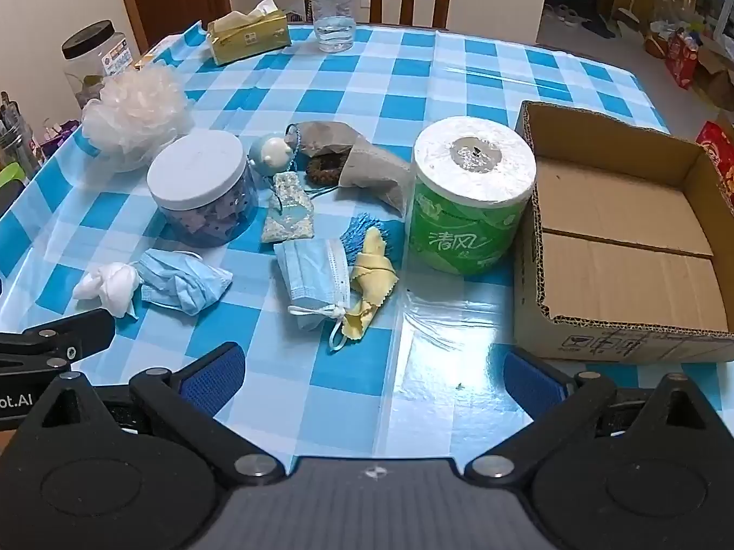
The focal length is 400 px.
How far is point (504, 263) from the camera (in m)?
0.35
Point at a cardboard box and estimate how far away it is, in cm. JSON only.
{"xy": [633, 264], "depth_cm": 33.3}
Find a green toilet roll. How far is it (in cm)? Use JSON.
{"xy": [475, 169], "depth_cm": 28.2}
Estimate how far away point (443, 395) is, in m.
0.28
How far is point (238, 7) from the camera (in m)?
1.93
